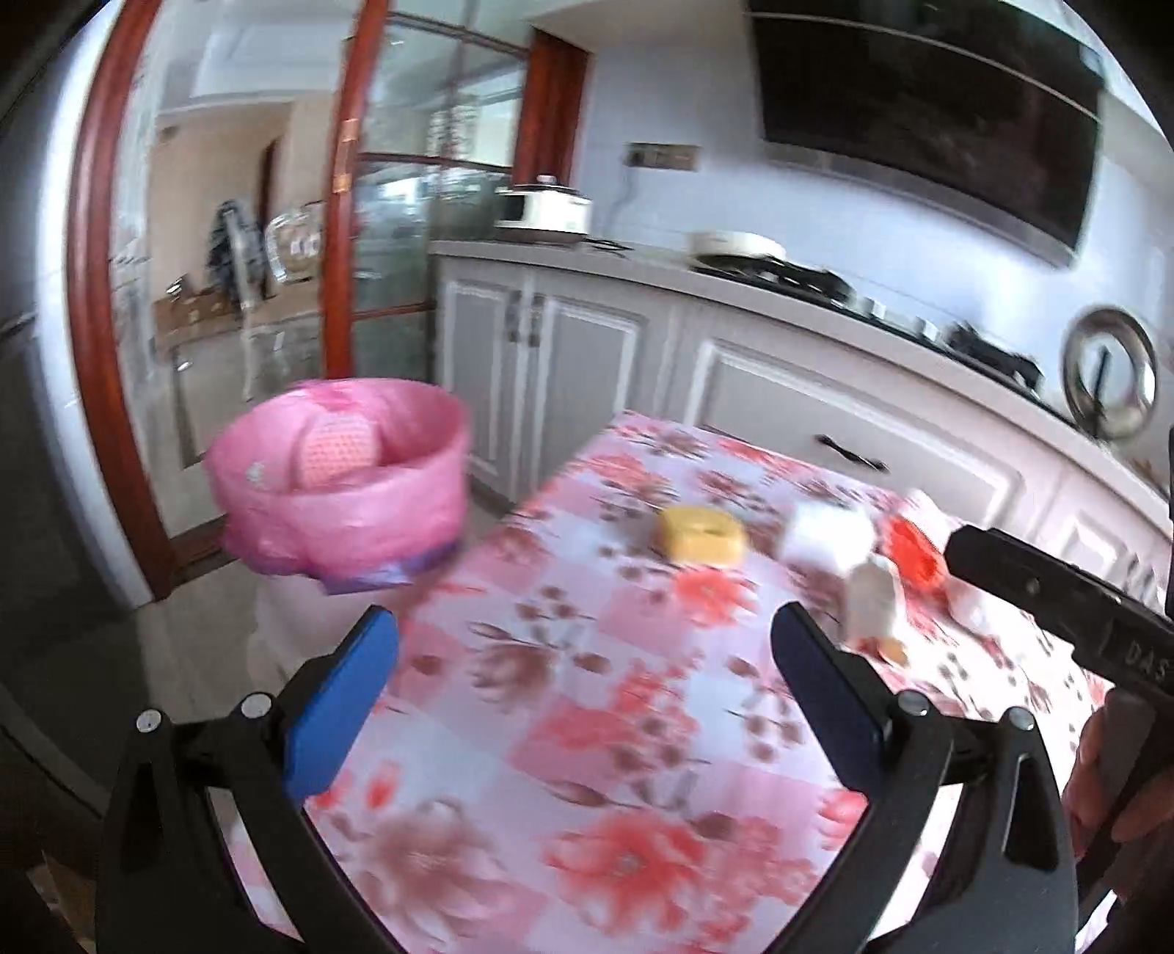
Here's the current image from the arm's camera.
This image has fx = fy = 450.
Is the strip of image to the left of the white block at pixel <826, 536> narrower than the strip to its right? no
If the camera panned right, would the pink bag at pixel <345, 485>'s distance from the centre of the view grow? yes
